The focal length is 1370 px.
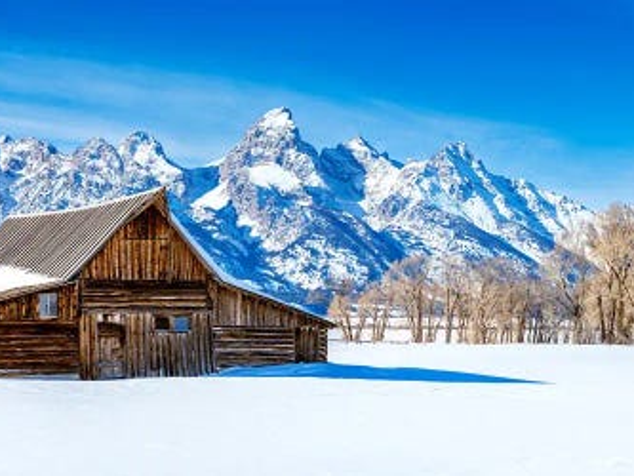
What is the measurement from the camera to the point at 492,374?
55.3m

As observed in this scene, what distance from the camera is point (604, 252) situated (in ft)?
265

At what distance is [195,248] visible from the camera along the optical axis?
161ft

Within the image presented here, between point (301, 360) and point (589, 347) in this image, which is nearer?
point (301, 360)

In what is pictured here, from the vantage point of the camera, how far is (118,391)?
40.9 metres

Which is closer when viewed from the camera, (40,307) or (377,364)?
(40,307)

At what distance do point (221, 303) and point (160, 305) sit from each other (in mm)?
2630

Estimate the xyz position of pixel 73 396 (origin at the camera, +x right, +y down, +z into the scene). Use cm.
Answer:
(-691, 451, 3850)

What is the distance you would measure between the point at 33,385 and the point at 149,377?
18.1ft

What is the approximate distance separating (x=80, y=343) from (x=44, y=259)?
176 inches

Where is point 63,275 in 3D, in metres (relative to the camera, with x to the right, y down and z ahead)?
(-8.71, 1.28, 46.71)

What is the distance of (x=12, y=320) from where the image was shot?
1798 inches

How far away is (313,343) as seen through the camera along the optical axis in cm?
5315

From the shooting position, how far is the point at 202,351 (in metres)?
49.1

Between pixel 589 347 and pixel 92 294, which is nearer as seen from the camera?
pixel 92 294

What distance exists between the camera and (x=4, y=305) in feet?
149

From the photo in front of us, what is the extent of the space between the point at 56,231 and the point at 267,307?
28.6ft

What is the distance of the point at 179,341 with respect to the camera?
48.7 metres

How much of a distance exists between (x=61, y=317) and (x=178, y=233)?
535 centimetres

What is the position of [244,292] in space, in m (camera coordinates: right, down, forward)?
(-2.65, 1.99, 50.12)

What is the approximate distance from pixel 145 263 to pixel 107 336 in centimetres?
294
